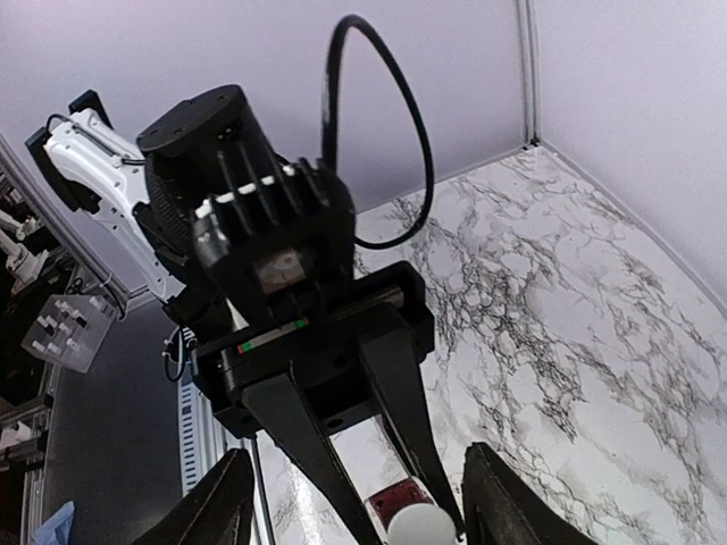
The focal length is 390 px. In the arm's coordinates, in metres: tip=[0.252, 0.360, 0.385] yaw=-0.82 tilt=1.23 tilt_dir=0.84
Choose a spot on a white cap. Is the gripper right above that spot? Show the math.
White cap: pixel (420, 522)
Spot straight below the gripper: (379, 487)
Error right in the picture ~ 0.015 m
Error up in the picture ~ -0.016 m
Picture right, in the arm's axes = (cos(yaw), sin(yaw)) = (cos(-0.82), sin(-0.82)) = (0.682, -0.731)
Picture up, in the arm's axes = (-sin(yaw), cos(yaw)) = (0.731, 0.682)
Move = error right * picture right + error up * picture up = 0.015 * (0.682, -0.731) + (-0.016) * (0.731, 0.682) = (-0.001, -0.022) m
Target = tip + move = (0.252, 0.360) + (-0.001, -0.022) = (0.251, 0.338) m
Distance to move = sqrt((-0.001)**2 + (-0.022)**2) = 0.022 m
Lined up (within 0.02 m)? 0.022 >= 0.02, so no
